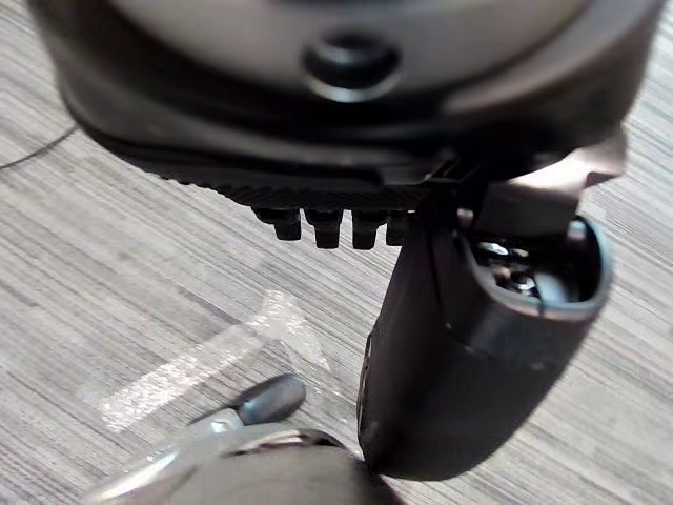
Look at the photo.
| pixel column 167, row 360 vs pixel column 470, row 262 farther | pixel column 167, row 360 |
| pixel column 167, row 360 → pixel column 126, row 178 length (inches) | 14.2 |
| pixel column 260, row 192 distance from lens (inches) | 2.6 |
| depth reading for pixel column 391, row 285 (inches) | 3.0 |
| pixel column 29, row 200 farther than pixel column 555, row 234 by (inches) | 21.1 |
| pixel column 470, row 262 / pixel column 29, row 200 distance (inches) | 32.9 |
